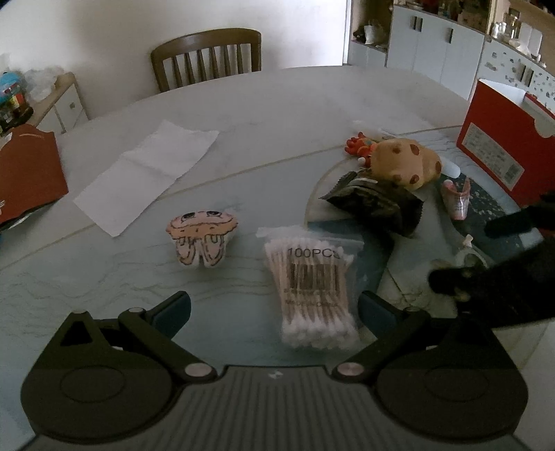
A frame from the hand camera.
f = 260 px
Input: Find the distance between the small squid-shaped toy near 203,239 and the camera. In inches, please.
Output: The small squid-shaped toy near 203,239 sits about 6.5 in away.
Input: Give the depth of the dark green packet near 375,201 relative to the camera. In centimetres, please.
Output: Somewhere near 18.7 cm.
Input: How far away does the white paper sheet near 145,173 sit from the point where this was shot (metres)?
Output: The camera is 0.251 m from the white paper sheet near 145,173.
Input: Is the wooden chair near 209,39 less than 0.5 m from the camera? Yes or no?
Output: no
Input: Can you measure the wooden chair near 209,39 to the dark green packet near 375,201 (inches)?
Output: My estimate is 39.9 in.
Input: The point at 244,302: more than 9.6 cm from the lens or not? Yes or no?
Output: yes
